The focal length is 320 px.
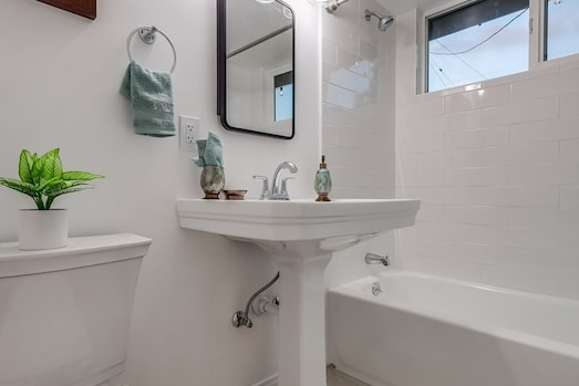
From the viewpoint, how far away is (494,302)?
1.88 m

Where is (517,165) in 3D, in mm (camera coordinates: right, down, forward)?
(1306, -155, 1894)

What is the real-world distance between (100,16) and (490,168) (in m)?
2.11

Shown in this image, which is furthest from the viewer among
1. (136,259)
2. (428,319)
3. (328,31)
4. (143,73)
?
(328,31)

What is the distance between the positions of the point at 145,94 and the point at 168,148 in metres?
0.21

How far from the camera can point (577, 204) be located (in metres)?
1.72

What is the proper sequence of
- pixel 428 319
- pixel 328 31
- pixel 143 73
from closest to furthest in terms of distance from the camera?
pixel 143 73
pixel 428 319
pixel 328 31

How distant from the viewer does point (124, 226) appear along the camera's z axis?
1.05 meters

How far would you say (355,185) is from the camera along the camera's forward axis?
2.03 m

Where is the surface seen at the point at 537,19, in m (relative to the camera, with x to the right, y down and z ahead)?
(1.40, -0.98, 1.92)

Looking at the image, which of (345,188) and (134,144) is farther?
(345,188)

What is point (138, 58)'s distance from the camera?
1.11 m

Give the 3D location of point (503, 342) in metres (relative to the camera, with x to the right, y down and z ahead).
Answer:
(0.81, 0.57, 1.21)

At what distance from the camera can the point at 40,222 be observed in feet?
2.40

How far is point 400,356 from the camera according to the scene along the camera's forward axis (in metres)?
1.49

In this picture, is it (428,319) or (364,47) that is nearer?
(428,319)

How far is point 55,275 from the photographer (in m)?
0.72

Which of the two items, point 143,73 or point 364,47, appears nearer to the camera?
point 143,73

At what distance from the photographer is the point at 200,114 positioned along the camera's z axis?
1289mm

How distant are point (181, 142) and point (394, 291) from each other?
5.40 ft

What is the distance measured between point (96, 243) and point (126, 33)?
28.6 inches

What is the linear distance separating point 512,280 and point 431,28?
1.80 meters

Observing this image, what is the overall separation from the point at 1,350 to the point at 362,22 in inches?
92.5
